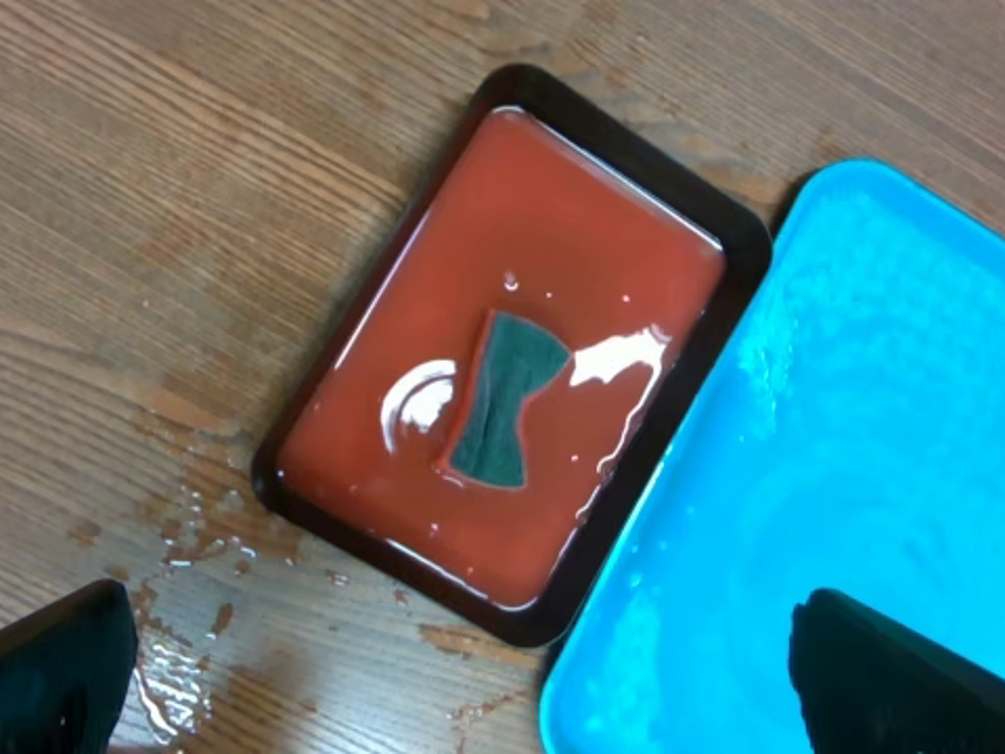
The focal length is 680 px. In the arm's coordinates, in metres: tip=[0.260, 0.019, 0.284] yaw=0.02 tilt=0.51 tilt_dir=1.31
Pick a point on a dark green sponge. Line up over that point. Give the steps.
Dark green sponge: at (503, 398)
Where the gripper would land: (384, 454)
Gap right in the picture ~ 0.067 m
Gap up in the picture ~ 0.031 m
Picture right, in the arm's axes = (cos(yaw), sin(yaw)) = (cos(0.02), sin(0.02)) = (1.000, 0.020)
Picture up, in the arm's axes = (-sin(yaw), cos(yaw)) = (-0.020, 1.000)
Move = gap right * picture right + gap up * picture up = 0.067 * (1.000, 0.020) + 0.031 * (-0.020, 1.000) = (0.066, 0.032) m
Target = tip + move = (0.260, 0.019) + (0.066, 0.032) = (0.326, 0.051) m
Distance to move = sqrt(0.066**2 + 0.032**2) = 0.073 m
Lined up before moving (within 0.02 m)? 0.073 >= 0.02, so no
